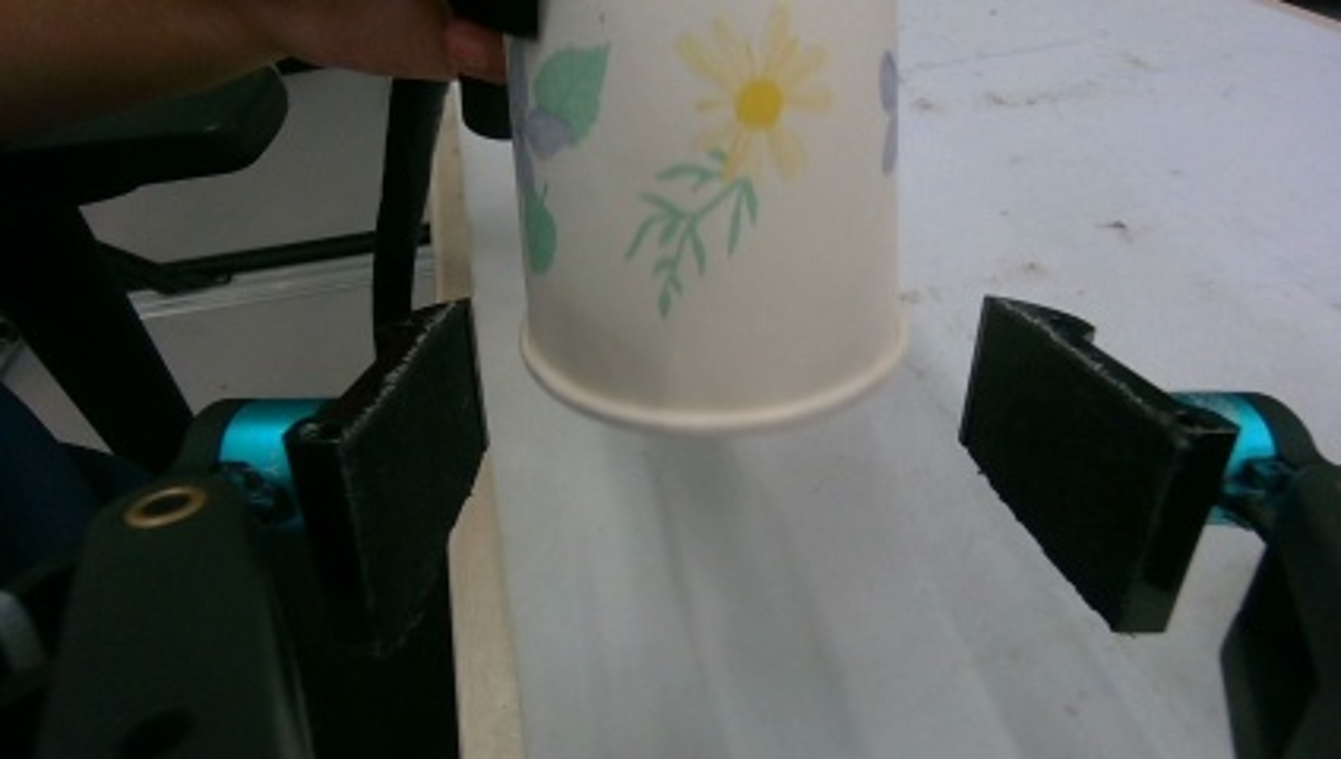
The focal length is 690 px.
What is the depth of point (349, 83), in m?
2.06
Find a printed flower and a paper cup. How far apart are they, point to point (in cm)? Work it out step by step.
Printed flower: at (766, 83), depth: about 10.0 cm
Paper cup: at (706, 109), depth: about 10.0 cm
Gap across the image: about 0.9 cm
Depth gap = 10.0 - 10.0 = 0.0 cm
Straight-line distance = sqrt(gap across the image^2 + depth gap^2) = sqrt(0.9^2 + 0.0^2) = 0.9 cm
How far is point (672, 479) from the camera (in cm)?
20.5
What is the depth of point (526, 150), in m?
0.12
